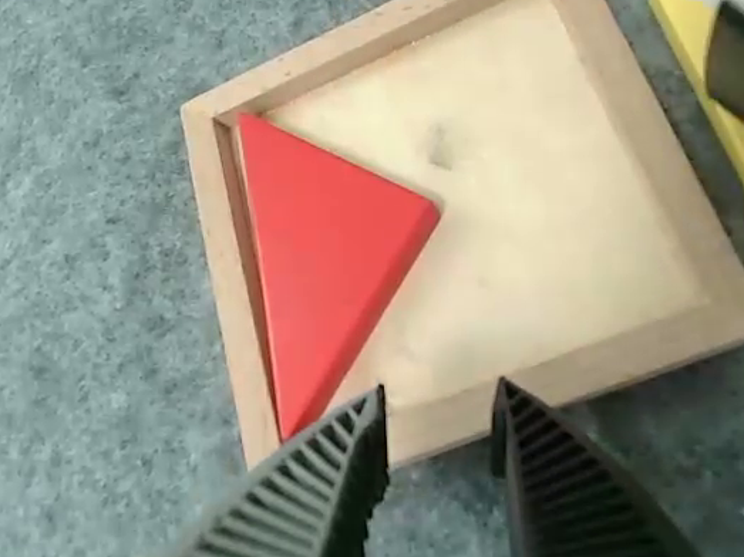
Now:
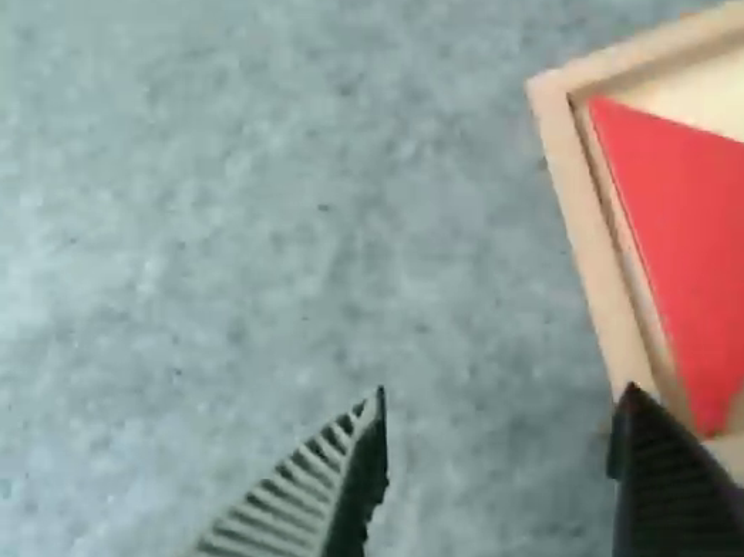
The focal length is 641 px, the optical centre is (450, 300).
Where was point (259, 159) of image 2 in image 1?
[42, 177]
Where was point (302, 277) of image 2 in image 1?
[101, 295]
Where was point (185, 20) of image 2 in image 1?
out of view
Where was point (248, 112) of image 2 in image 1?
[25, 129]
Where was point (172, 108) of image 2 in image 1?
out of view
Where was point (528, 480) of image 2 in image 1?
hidden
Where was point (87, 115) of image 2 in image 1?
out of view
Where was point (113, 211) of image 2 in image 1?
out of view
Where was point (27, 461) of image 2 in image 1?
out of view
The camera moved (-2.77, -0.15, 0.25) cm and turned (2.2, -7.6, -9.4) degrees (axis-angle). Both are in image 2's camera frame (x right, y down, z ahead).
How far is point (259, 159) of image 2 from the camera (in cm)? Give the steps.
Match in image 1: (42, 177)
Lens distortion: small
With the camera's turn undone = (42, 177) rotated by (-2.2, 7.6, 9.4) degrees = (176, 156)
Disparity in x = 176 - 259 = -83 px
Pixels from centre = 176 - 450 = -274 px
Depth = (focal length × move right - pixels from centre × move ahead) / disparity = (641 × (-2.77) - (-274) × 0.25) / (-83) = (-1775.57 - (-68.5)) / (-83) = -1707.07 / (-83) = 20.6 cm
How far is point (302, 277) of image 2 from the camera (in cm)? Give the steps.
Match in image 1: (101, 295)
Lens distortion: small
With the camera's turn undone = (101, 295) rotated by (-2.2, 7.6, 9.4) degrees = (207, 272)
Disparity in x = 207 - 302 = -95 px
Pixels from centre = 207 - 450 = -243 px
Depth = (focal length × move right - pixels from centre × move ahead) / disparity = (641 × (-2.77) - (-243) × 0.25) / (-95) = (-1775.57 - (-60.75)) / (-95) = -1714.82 / (-95) = 18.1 cm
